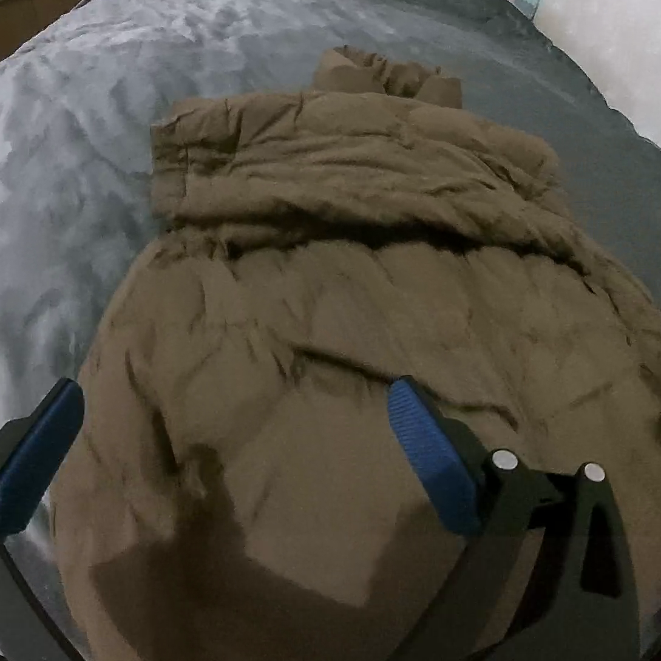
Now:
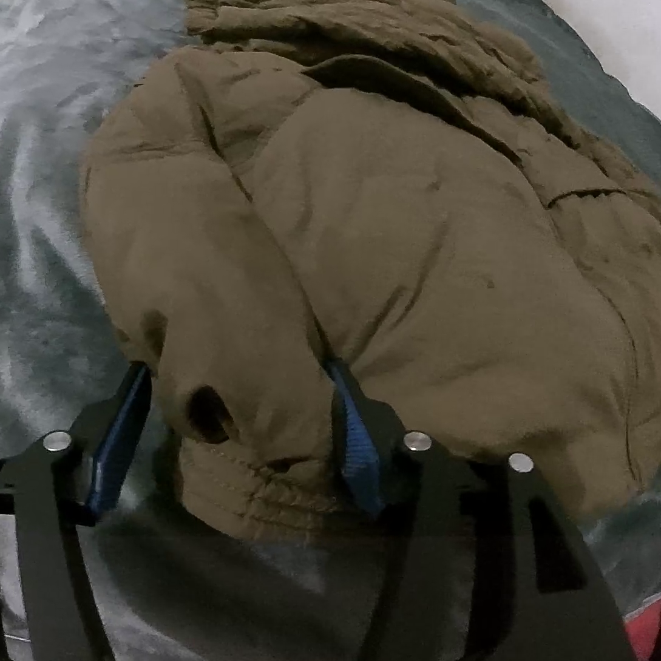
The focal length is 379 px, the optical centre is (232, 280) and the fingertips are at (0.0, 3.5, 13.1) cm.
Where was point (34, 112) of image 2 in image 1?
[2, 336]
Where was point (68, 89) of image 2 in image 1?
[34, 296]
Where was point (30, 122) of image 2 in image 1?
out of view
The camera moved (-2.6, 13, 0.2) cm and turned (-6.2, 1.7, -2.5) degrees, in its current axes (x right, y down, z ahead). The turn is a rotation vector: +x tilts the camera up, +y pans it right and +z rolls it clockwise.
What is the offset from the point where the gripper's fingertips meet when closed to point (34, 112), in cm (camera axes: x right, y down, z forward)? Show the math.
Match in image 1: (2, 336)
Lens distortion: too large to triangulate
Depth ≈ 23.3 cm
Right of the camera ≈ -14.7 cm
Down from the camera ≈ -12.4 cm
Offset = (right, down, depth) - fingertips = (-14.7, -12.4, 23.3) - (0.0, 3.5, 13.1) = (-14.7, -15.9, 10.2) cm
If I closed now, would that point be between the fingertips? no
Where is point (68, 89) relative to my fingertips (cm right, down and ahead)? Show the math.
Match in image 1: (34, 296)
Lens distortion: too large to triangulate
Depth ≈ 25.0 cm
Right of the camera ≈ -12.9 cm
Down from the camera ≈ -15.0 cm
Offset = (right, down, depth) - fingertips = (-12.9, -15.0, 25.0) - (0.0, 3.5, 13.1) = (-12.9, -18.5, 11.9) cm
If I closed now, would that point be between the fingertips? no
